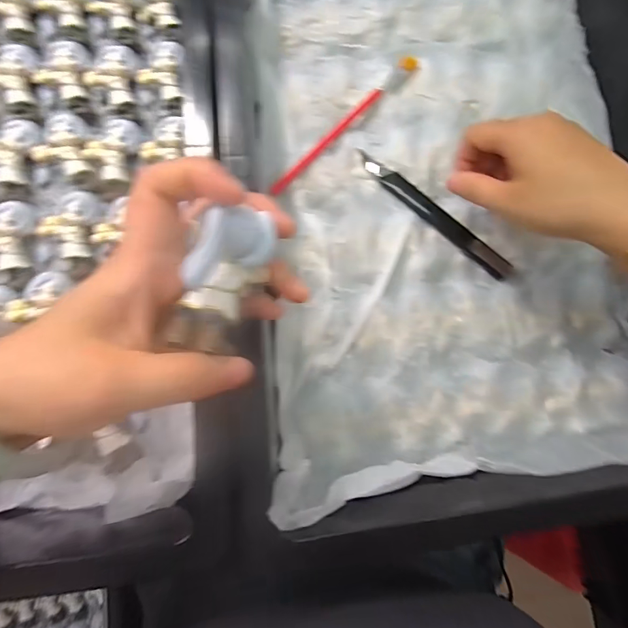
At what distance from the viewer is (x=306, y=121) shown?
0.31 metres

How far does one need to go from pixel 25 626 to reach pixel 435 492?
0.82 m

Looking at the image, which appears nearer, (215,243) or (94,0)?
(215,243)

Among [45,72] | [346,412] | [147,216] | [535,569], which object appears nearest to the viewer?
[147,216]

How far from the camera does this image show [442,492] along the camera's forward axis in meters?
0.27

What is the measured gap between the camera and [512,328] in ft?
0.96

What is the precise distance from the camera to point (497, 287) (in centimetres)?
29.9

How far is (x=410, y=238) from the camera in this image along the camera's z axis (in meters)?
0.30

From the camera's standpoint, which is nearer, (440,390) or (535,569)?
(440,390)

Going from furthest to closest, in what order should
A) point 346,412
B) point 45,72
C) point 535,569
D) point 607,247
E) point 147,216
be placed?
point 535,569, point 45,72, point 346,412, point 607,247, point 147,216

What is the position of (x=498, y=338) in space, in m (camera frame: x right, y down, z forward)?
(0.137, 0.018, 0.291)

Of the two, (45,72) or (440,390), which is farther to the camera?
(45,72)

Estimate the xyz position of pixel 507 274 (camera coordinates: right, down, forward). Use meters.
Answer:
(0.149, -0.031, 0.298)

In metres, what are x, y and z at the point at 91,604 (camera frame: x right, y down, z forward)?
(-0.359, 0.475, 0.754)

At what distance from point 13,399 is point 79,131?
247mm

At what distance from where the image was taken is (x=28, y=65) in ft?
1.06

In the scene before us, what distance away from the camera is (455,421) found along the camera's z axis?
0.29 metres

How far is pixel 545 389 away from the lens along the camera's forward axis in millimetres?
291

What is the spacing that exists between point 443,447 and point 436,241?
150mm

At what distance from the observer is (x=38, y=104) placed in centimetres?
33.5

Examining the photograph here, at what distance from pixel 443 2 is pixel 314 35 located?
116mm

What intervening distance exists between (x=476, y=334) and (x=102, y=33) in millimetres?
394

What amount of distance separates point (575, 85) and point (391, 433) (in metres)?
0.32
